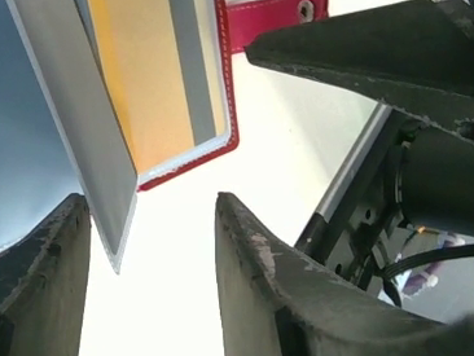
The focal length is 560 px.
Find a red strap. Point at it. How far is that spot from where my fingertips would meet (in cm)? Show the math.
Where the fingertips would meet: pixel (150, 205), depth ≈ 14.9 cm
Red strap: pixel (260, 16), depth ≈ 23.7 cm
Forward = object depth - fingertip depth = 23.7 - 14.9 = 8.8 cm
Right of the fingertips ≈ 4.5 cm
Down from the fingertips ≈ -6.9 cm
Distance = sqrt(forward^2 + right^2 + down^2) = sqrt(8.8^2 + 4.5^2 + (-6.9)^2) = 12.1 cm
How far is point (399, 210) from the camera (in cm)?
33.7
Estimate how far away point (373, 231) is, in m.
0.331
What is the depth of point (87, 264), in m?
0.132
